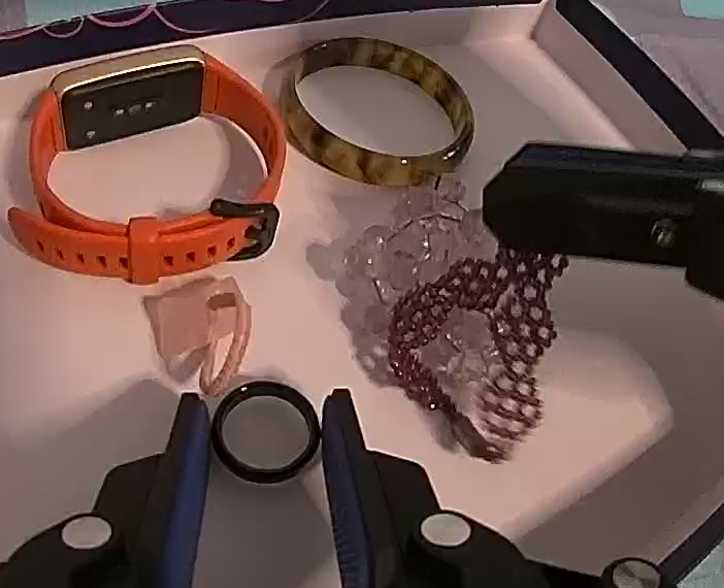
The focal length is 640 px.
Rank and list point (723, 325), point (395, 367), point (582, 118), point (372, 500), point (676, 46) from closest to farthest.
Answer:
point (372, 500), point (395, 367), point (723, 325), point (582, 118), point (676, 46)

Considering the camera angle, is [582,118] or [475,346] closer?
[475,346]

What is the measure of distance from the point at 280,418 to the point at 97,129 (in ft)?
0.30

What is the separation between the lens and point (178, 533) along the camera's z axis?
0.08 m

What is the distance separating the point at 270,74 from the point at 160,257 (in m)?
0.08

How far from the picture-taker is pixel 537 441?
0.15 metres

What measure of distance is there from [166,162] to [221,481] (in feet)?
0.29

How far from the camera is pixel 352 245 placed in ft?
0.54

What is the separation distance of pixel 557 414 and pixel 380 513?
79 mm

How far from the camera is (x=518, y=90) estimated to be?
0.23 m

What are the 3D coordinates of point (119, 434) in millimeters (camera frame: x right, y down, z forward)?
(-50, 30, 123)

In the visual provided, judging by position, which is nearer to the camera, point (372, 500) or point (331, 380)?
point (372, 500)

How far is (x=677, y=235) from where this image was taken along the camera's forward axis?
107 millimetres

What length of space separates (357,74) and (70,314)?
4.94 inches

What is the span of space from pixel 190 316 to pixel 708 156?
0.412 ft

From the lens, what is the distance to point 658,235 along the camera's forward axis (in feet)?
0.36

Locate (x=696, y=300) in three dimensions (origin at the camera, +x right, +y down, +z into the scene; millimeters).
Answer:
(112, 4, 191)

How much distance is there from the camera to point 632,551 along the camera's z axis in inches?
5.45

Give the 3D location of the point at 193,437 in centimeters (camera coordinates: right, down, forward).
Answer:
(-2.8, 2.5, 10.4)

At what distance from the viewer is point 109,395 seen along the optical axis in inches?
5.01

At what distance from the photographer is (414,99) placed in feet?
0.68

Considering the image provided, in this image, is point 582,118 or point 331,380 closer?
point 331,380

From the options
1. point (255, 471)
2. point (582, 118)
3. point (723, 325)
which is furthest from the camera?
point (582, 118)
